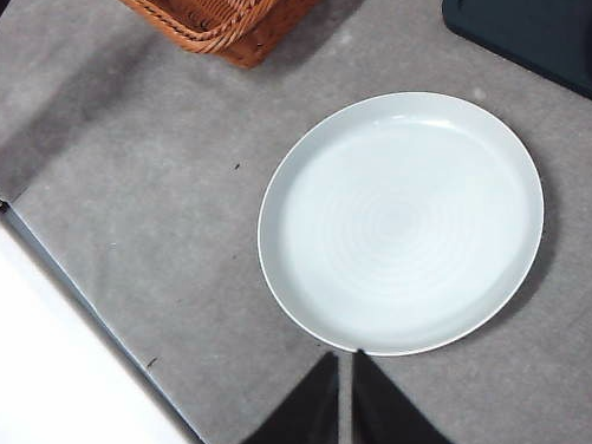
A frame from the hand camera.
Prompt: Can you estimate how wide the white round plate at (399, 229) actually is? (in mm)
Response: 184

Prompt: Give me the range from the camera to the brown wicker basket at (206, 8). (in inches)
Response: 19.1

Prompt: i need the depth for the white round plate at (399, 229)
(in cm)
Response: 35.3

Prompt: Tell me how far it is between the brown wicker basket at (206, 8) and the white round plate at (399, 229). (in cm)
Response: 29.2

